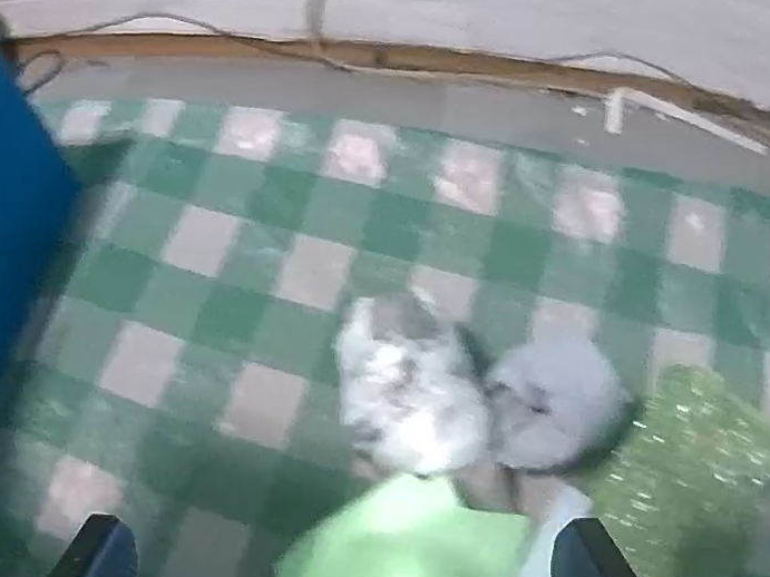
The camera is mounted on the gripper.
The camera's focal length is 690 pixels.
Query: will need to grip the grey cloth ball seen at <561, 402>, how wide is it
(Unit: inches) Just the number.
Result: 2.1
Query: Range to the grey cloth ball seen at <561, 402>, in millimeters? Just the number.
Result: 241
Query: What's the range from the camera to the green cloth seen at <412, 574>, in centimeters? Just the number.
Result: 23.8
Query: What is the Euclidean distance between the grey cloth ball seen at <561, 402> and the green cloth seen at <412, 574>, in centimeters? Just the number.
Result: 8.2
